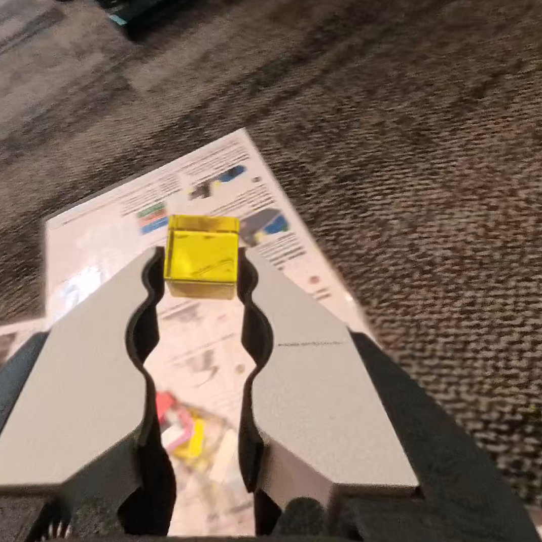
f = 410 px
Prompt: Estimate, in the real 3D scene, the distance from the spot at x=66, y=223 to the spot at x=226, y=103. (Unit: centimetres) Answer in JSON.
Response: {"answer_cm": 27}

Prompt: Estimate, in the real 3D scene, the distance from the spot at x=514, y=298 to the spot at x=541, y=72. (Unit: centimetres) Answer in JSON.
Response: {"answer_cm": 27}

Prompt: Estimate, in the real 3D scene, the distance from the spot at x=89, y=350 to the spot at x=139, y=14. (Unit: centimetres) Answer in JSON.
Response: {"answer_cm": 83}

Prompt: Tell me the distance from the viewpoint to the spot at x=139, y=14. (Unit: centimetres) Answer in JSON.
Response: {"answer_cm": 73}

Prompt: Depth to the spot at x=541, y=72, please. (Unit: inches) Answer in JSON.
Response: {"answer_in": 18}

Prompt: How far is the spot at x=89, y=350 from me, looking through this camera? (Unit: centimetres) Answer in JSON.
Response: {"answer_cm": 8}

